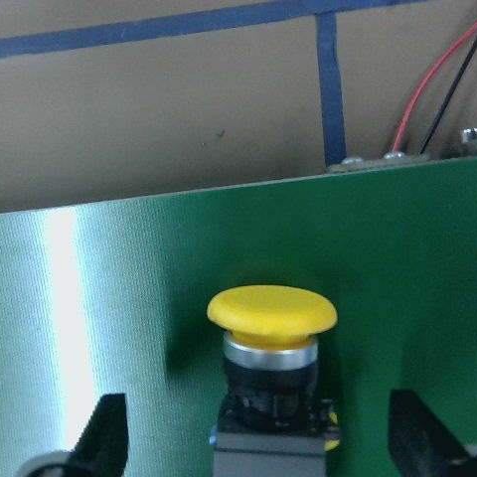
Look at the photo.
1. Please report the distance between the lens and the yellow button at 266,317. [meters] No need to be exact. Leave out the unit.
0.14
